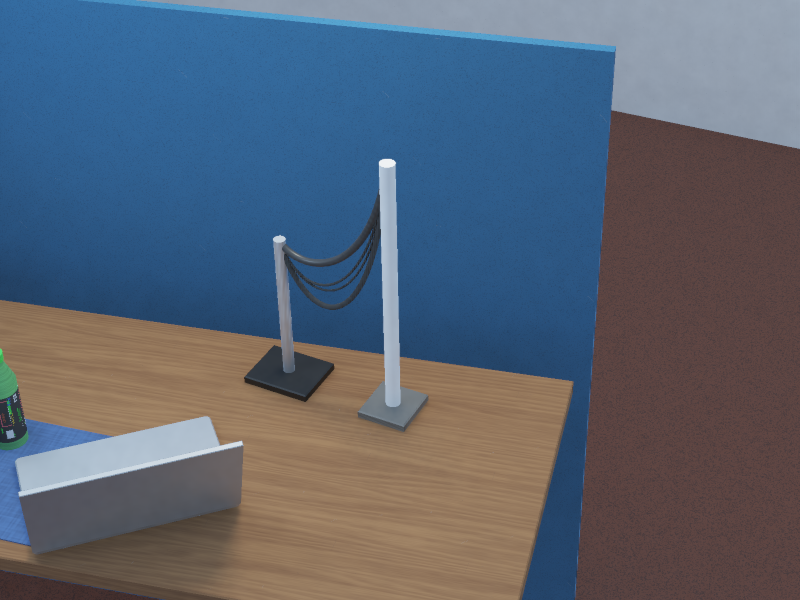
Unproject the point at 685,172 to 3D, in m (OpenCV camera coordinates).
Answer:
(0.885, -0.395, 4.712)

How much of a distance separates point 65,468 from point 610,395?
1869 mm

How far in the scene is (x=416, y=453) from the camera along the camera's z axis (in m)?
2.33

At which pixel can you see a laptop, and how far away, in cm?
(127, 487), 207.5 cm

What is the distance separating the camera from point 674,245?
14.397 ft

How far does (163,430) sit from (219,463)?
0.29 metres

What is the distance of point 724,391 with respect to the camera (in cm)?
385.4

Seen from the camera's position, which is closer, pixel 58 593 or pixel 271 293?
pixel 271 293

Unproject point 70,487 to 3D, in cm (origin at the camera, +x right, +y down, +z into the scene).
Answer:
(-43.8, 24.9, 202.3)

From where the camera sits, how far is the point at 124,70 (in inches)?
99.72

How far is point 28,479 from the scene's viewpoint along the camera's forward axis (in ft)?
7.46

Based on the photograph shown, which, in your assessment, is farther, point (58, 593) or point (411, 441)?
point (58, 593)

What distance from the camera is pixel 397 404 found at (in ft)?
7.86

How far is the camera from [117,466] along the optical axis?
229.5cm

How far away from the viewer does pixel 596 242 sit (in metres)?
2.50

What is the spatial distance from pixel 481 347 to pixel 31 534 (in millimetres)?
909

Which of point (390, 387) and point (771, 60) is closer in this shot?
point (390, 387)

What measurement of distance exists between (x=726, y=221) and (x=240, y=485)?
2642 mm
